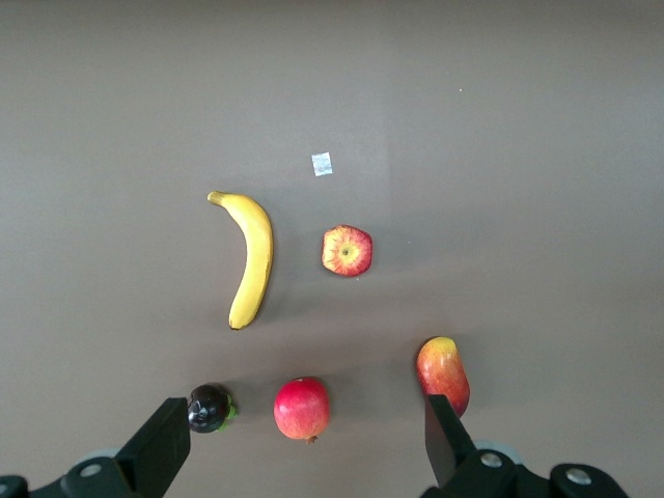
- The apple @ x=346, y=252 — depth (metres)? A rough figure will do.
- about 0.51 metres
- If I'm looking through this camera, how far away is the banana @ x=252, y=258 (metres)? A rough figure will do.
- about 0.53 metres
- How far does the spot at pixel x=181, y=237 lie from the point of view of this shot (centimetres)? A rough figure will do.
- about 56 centimetres
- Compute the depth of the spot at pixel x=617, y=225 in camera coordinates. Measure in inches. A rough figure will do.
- about 23 inches
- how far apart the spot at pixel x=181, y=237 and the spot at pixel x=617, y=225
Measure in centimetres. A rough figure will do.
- about 62 centimetres
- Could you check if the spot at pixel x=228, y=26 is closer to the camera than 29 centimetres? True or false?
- false
